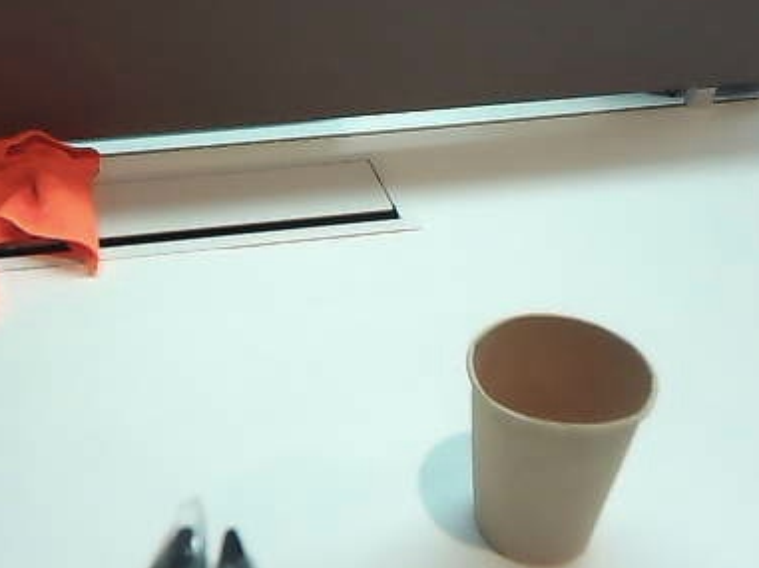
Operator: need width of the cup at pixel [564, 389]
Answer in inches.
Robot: Roughly 2.4 in.
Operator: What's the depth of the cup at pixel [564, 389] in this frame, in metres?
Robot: Roughly 0.413 m.
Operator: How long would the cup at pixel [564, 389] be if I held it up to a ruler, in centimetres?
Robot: Roughly 10.5 cm.
